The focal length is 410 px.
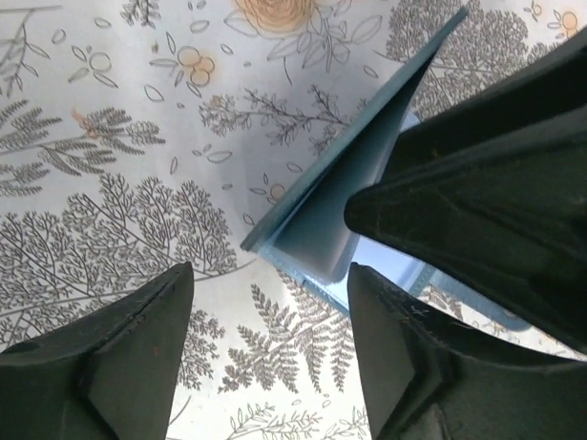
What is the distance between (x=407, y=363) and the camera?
0.086 meters

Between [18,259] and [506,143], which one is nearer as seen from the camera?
[506,143]

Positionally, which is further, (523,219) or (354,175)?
(354,175)

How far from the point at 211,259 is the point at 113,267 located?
1.69 inches

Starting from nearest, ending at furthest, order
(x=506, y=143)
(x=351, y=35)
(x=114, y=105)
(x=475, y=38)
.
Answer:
(x=506, y=143)
(x=114, y=105)
(x=351, y=35)
(x=475, y=38)

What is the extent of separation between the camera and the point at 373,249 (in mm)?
214

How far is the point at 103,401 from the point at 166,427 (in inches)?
1.91

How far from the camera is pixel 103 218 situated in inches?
6.82

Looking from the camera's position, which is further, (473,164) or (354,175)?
(354,175)

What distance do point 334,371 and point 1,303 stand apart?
0.516 feet

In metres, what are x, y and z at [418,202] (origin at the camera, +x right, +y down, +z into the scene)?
(0.035, -0.005, 0.117)

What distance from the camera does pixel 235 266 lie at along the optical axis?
0.193 metres

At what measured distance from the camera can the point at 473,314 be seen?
24.0cm

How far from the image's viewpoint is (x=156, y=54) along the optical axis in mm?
175

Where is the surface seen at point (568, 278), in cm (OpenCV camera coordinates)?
(7.5, 1.6, 11.4)

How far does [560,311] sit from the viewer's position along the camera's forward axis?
113 mm

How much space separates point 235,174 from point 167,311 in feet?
0.306

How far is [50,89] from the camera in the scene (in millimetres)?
163

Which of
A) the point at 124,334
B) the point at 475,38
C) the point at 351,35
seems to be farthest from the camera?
the point at 475,38

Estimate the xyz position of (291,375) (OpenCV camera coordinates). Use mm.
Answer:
(-1, 79, 207)

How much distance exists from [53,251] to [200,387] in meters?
0.091

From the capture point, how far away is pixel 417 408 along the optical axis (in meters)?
0.079

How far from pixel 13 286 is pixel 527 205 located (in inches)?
7.39
